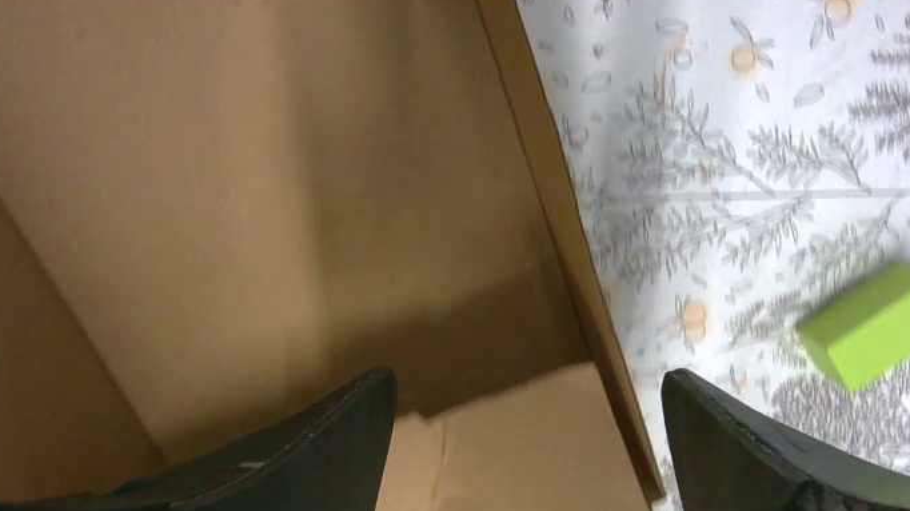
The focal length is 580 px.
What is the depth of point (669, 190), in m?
0.220
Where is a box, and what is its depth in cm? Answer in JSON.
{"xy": [268, 204], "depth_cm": 20.7}
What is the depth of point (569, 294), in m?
0.228
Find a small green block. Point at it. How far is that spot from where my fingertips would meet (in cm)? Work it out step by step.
Where the fingertips would meet: pixel (528, 383), depth ≈ 14.9 cm
Small green block: pixel (893, 312), depth ≈ 21.8 cm
Forward = object depth - fingertip depth = 21.8 - 14.9 = 6.9 cm
Right of the fingertips ≈ 13.8 cm
Down from the fingertips ≈ -1.8 cm
Total distance = √(forward² + right² + down²) = √(6.9² + 13.8² + (-1.8)²) = 15.5 cm
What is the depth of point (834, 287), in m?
0.238
